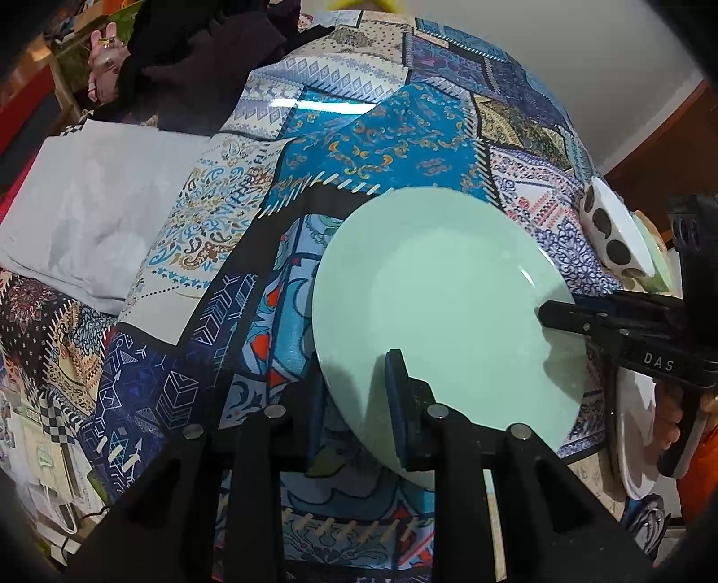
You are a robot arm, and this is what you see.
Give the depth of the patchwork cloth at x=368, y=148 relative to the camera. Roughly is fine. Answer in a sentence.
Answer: The depth of the patchwork cloth at x=368, y=148 is 20 centimeters.
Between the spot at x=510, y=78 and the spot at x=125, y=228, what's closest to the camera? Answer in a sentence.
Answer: In the comparison between the spot at x=510, y=78 and the spot at x=125, y=228, the closer to the camera is the spot at x=125, y=228.
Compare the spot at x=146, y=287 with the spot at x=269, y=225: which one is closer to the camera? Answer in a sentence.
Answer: Measured from the camera, the closer of the spot at x=146, y=287 and the spot at x=269, y=225 is the spot at x=146, y=287.
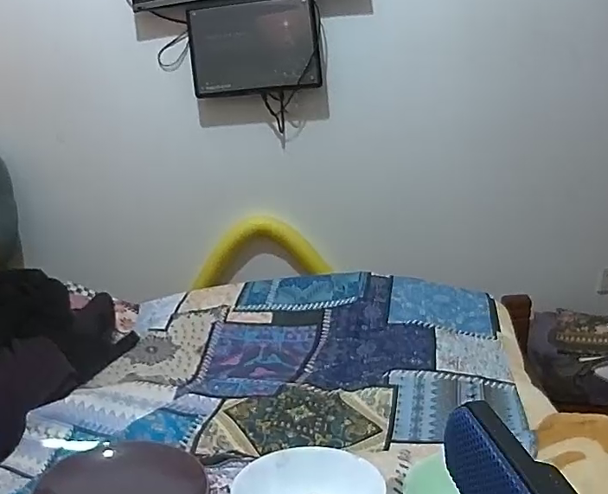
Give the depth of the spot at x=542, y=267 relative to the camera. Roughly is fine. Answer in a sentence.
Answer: The depth of the spot at x=542, y=267 is 175 centimeters.
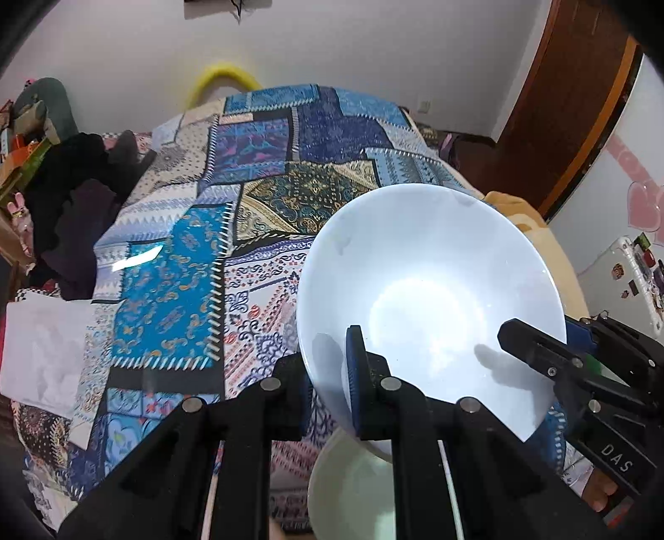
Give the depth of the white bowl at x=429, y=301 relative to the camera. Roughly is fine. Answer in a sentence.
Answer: The depth of the white bowl at x=429, y=301 is 14 centimeters.
